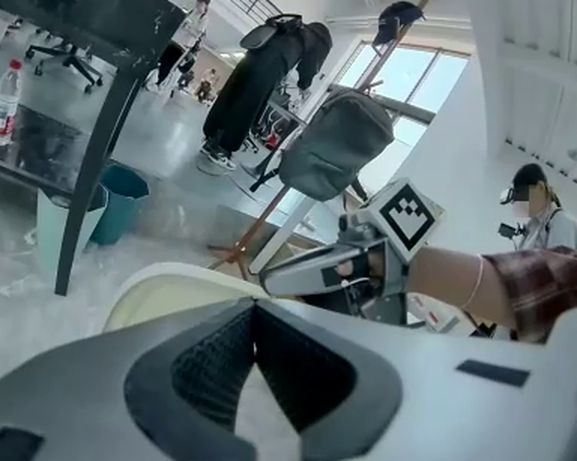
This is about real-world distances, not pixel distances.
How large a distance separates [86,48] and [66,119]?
34.56 inches

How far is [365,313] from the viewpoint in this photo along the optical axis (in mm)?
237

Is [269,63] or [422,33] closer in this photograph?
[269,63]

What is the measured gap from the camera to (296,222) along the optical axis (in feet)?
4.392

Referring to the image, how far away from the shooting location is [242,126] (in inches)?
59.25

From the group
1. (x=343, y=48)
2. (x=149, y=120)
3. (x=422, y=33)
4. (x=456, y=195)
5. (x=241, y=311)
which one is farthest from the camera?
(x=343, y=48)

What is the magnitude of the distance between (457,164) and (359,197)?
3351mm

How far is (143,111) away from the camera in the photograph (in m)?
1.487

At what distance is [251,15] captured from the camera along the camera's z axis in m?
4.228

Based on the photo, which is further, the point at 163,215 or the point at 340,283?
the point at 163,215

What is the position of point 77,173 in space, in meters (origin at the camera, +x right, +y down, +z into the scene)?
(-0.596, -0.139, 0.467)

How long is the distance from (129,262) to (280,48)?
1.554m

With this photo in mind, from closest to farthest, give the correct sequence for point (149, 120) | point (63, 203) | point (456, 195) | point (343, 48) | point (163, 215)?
point (63, 203), point (163, 215), point (149, 120), point (456, 195), point (343, 48)

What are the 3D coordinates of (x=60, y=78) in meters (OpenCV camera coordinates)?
(-1.541, -0.982, 0.855)

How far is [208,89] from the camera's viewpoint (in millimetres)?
4657

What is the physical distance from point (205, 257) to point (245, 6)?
6.475 metres

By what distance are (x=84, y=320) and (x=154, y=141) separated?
1085 mm

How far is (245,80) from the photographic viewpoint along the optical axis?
1294 millimetres

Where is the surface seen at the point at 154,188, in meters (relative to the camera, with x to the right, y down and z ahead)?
(-0.610, -0.177, 0.911)

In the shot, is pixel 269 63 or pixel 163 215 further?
pixel 269 63

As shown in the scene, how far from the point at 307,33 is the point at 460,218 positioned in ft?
10.808

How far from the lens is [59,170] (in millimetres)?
417

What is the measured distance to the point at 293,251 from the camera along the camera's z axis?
53.47 inches
